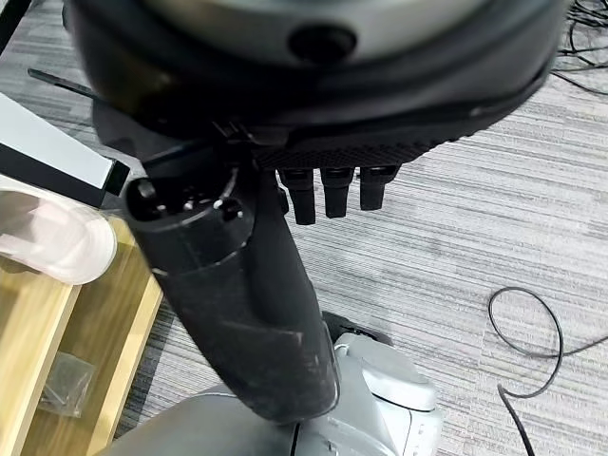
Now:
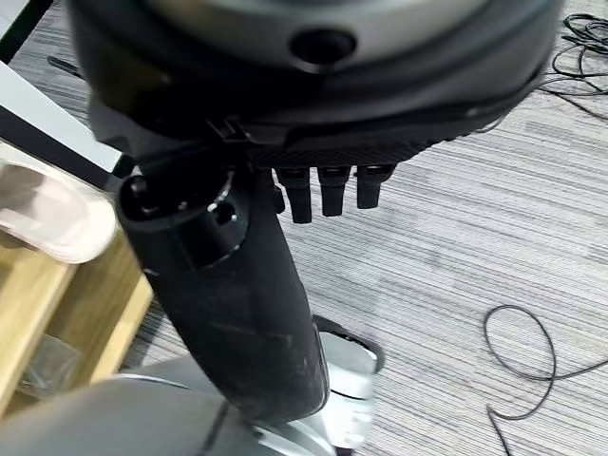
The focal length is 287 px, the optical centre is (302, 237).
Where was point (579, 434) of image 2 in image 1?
[588, 407]
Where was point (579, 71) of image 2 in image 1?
[571, 46]
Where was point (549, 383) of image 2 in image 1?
[556, 360]
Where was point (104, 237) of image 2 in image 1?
[105, 256]
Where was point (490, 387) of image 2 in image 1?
[498, 368]
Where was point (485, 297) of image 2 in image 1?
[488, 281]
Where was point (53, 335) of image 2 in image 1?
[67, 352]
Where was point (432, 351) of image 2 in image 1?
[439, 338]
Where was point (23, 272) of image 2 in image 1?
[29, 295]
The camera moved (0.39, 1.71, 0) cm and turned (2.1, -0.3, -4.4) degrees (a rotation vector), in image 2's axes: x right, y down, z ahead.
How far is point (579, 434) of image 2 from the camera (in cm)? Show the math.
In image 1: (588, 407)
Lens distortion: too large to triangulate
Depth ~ 46.1 cm
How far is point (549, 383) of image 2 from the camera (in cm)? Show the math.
In image 1: (556, 360)
Lens distortion: small
Without the rotation = (556, 360) rotated by (-2.1, 0.3, 4.4) degrees = (552, 393)
Disparity in y = 393 - 383 = 10 px
Pixels from centre = 393 - 237 = 156 px
Depth = (focal length * move down - pixels from centre * move ahead) / disparity = (287 * 1.71 - 156 * 0) / 10 = (490.77 - 0) / 10 = 490.77 / 10 = 49.1 cm
